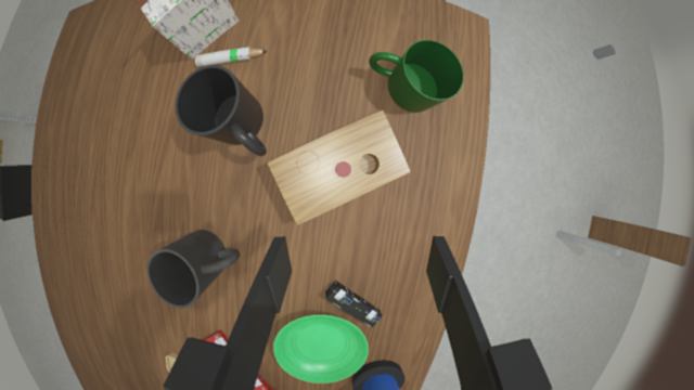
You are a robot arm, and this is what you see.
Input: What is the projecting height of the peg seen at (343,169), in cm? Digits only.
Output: 0.7
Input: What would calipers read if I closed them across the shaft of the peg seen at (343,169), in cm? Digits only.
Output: 1.7
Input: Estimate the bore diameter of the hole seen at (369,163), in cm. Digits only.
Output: 2.3
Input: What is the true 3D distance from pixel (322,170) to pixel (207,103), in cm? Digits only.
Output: 16.2
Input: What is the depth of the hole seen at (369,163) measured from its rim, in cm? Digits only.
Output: 2.1
